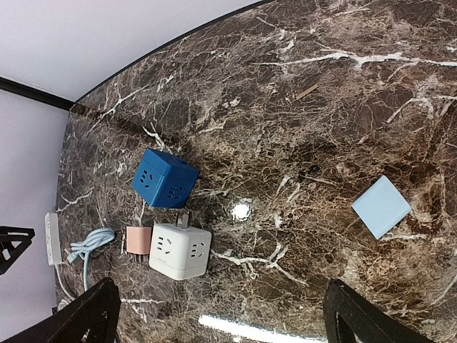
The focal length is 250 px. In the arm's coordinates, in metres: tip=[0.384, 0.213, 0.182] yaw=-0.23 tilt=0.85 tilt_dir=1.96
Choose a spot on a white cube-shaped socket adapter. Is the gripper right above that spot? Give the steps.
White cube-shaped socket adapter: pixel (180, 250)
Going straight down, the gripper lands at: (313, 251)
Offset right in the image: about -0.132 m
Offset up in the image: about 0.002 m
Image right, in the arm's axes = (cos(yaw), sin(yaw)) = (cos(-0.23), sin(-0.23)) = (0.974, -0.228)
Image up, in the arm's axes = (-sin(yaw), cos(yaw)) = (0.228, 0.974)
Move = offset right * image right + offset up * image up = -0.132 * (0.974, -0.228) + 0.002 * (0.228, 0.974) = (-0.128, 0.032) m
Goal = tip + move = (0.384, 0.213) + (-0.128, 0.032) = (0.256, 0.245) m
Distance to move = sqrt((-0.128)^2 + 0.032^2) = 0.132 m
Lined up (within 0.02 m)? 0.132 >= 0.02, so no
